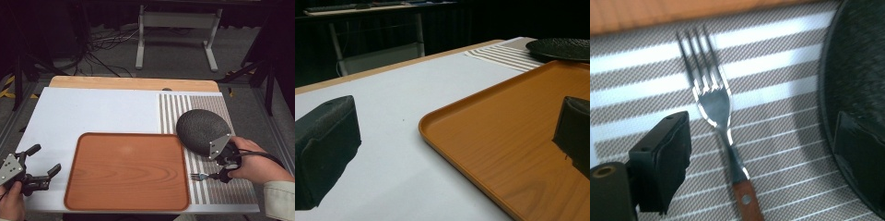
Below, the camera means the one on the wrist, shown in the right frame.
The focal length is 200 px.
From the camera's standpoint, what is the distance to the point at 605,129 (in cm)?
13.7

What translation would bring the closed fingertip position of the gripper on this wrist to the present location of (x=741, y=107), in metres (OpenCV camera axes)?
(-0.010, -0.009, 0.032)

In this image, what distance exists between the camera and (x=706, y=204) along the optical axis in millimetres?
142

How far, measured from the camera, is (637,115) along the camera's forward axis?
13.8cm

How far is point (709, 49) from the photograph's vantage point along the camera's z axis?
142 mm

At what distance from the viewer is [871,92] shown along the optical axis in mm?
140

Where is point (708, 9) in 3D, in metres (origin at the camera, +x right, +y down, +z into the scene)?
(-0.020, -0.070, 0.139)

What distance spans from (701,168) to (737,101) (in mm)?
54

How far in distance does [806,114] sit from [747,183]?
0.216 feet

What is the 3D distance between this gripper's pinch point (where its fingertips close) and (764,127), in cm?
3.5

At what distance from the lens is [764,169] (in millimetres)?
145

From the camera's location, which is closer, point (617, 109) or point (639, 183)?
point (639, 183)

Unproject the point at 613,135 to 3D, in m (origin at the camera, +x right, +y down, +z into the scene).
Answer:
(-0.083, 0.017, 0.137)

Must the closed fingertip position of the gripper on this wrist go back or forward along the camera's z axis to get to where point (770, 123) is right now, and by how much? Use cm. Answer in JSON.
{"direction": "forward", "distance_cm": 3.4}

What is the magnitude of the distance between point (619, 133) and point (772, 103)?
10.8 cm

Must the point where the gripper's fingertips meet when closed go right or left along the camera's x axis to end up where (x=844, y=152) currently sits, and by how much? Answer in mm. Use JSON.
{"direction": "right", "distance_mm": 34}

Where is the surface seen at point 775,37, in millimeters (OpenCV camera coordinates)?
(28, -54, 147)

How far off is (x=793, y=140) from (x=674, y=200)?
0.310ft

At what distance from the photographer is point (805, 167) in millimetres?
147

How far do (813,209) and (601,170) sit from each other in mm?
141

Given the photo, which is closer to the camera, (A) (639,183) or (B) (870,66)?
(A) (639,183)

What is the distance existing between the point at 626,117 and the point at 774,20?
12.5 centimetres

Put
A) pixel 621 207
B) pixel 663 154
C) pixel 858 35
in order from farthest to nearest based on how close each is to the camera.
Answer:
pixel 858 35 → pixel 663 154 → pixel 621 207

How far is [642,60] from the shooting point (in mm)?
138

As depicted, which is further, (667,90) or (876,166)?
(667,90)

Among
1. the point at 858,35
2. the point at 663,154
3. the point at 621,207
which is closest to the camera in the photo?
the point at 621,207

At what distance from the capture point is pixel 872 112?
0.140 m
